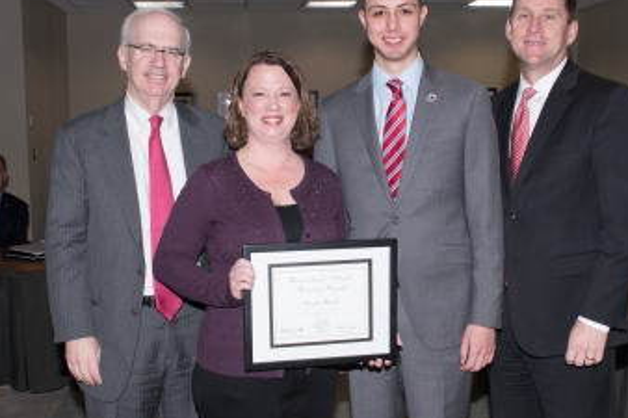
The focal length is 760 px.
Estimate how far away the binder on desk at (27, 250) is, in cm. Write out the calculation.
Endpoints: (3, 254), (45, 249)
Real span ≈ 27.8 cm
Span in pixels = √((45 − 3)² + (254 − 249)²) = 42 px
Distance from the camera = focal length × real span / span in pixels = 760 × 27.8 / 42 = 503.0 cm
